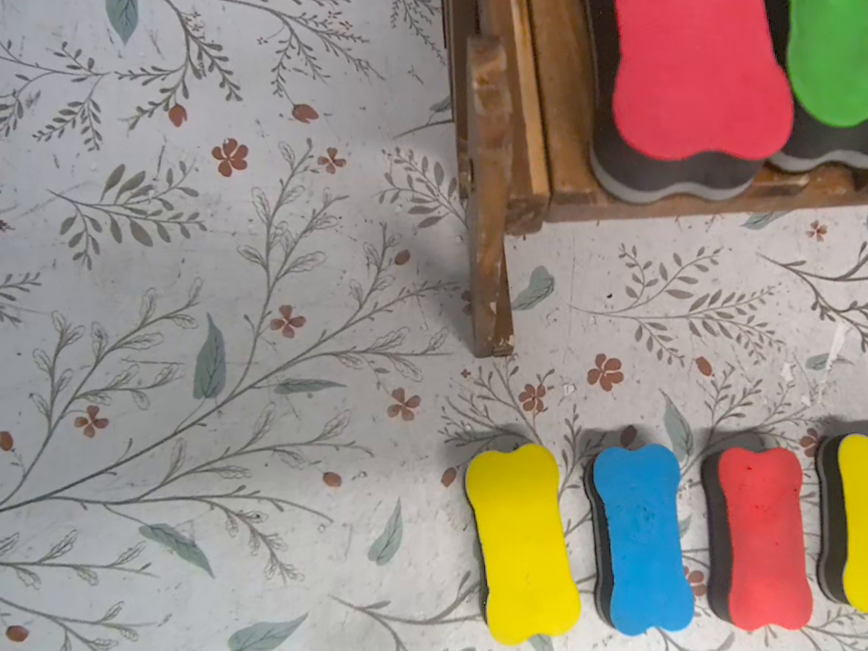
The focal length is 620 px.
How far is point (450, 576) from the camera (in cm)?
26.2
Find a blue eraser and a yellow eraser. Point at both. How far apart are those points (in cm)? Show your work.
Blue eraser: at (635, 477), depth ≈ 26.1 cm
Yellow eraser: at (512, 481), depth ≈ 25.3 cm
Difference across the image ≈ 5.1 cm
Depth difference = 26.1 − 25.3 = 0.8 cm
Total distance = √(difference across the image² + depth difference²) = √(5.1² + 0.8²) = 5.2 cm
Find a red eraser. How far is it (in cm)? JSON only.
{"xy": [703, 91], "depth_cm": 12.2}
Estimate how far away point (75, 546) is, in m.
0.248
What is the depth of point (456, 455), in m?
0.272
